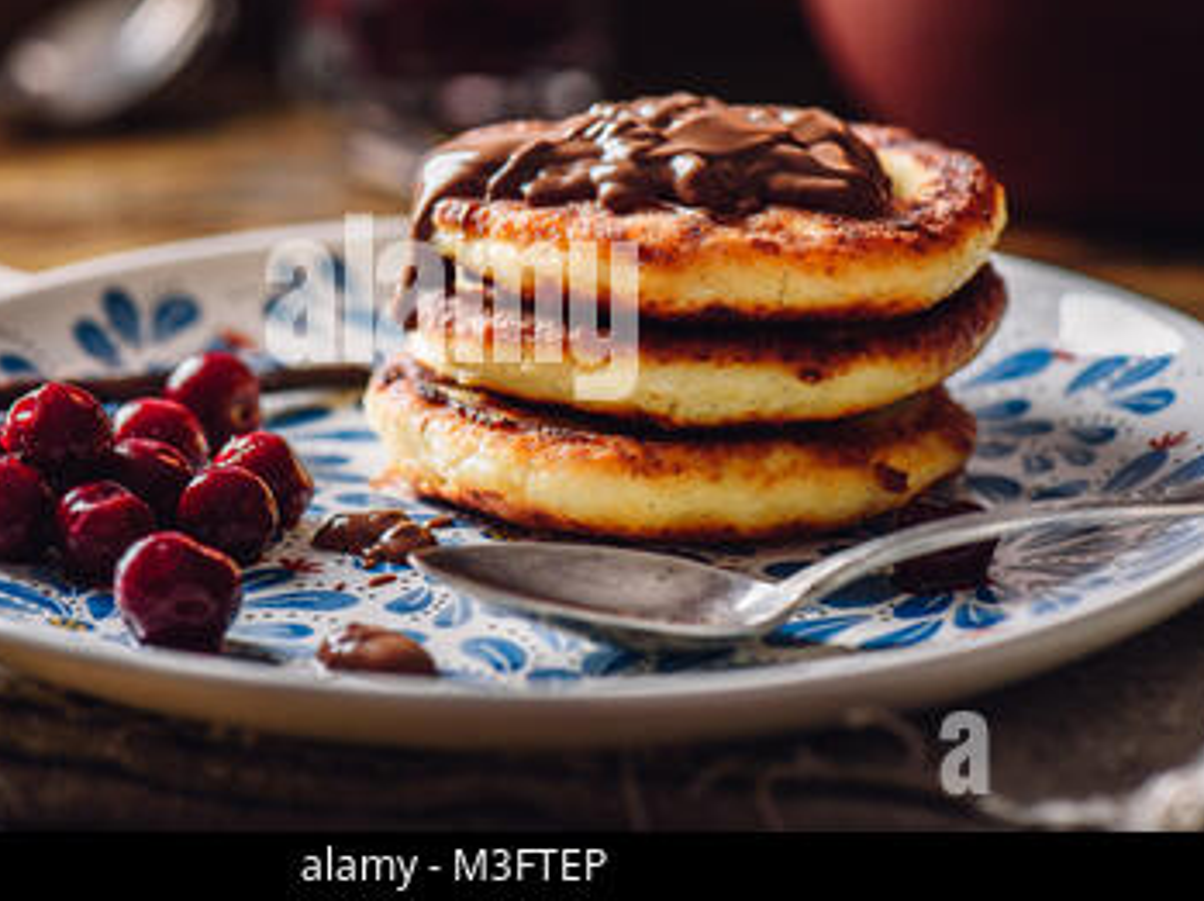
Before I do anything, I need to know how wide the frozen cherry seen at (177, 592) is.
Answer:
Around 1.6 centimeters.
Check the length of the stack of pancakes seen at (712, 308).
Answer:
Around 9.0 centimeters.
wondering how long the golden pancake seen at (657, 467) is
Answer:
Around 8.2 centimeters.
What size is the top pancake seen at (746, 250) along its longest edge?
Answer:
Around 8.0 centimeters.
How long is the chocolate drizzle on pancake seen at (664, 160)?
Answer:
Around 6.6 centimeters.
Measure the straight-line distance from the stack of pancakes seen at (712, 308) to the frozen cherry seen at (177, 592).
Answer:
Around 8.6 centimeters.
